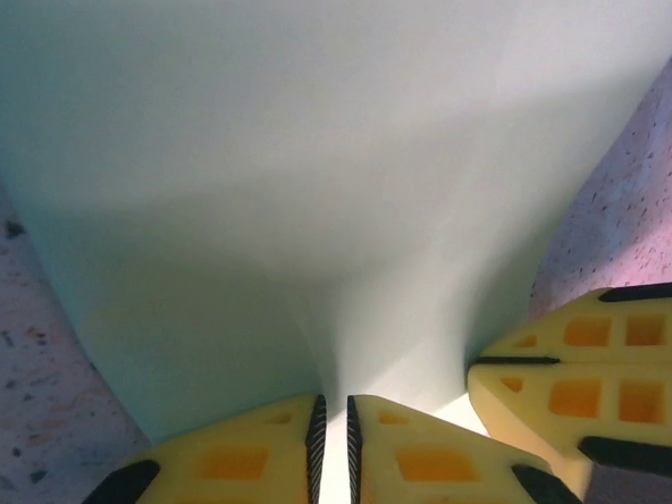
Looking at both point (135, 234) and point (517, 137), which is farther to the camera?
point (517, 137)

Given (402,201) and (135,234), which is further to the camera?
(402,201)

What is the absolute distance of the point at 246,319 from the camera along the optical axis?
7.4 centimetres

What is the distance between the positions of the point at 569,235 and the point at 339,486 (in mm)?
92

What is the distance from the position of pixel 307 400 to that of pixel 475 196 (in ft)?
0.180

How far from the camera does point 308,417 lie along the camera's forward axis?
77 millimetres

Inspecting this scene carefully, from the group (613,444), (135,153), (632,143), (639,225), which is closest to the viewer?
(135,153)

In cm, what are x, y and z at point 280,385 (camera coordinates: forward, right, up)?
(8.4, -1.1, -2.6)

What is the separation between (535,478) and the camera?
60 mm

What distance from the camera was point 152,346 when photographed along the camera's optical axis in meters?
0.067

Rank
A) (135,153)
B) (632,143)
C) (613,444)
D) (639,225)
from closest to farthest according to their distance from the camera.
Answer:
(135,153), (613,444), (632,143), (639,225)

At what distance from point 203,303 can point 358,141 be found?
3.6 cm

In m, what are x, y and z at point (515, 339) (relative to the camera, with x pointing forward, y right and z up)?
(0.117, 0.047, -0.023)

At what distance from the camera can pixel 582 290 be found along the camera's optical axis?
0.144 metres

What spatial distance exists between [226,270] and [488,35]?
2.49 inches

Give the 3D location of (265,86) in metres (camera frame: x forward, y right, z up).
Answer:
(0.061, -0.010, 0.023)

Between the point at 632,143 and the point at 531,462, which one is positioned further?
the point at 632,143

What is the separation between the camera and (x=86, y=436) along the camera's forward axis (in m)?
0.066

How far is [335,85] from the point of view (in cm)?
6.7

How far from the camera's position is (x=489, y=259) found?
10.8 cm

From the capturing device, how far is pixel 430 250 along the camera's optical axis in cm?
9.4

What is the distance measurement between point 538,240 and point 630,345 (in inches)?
1.29
